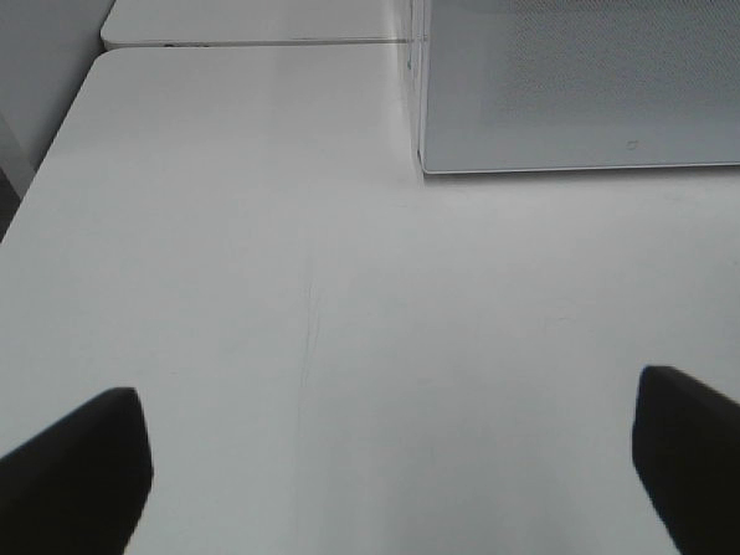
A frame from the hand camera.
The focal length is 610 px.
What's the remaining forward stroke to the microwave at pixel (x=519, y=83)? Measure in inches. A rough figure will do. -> Roughly 16 inches ahead of the tips.
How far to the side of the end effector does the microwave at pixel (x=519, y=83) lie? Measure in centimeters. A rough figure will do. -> Approximately 10 centimeters to the right.
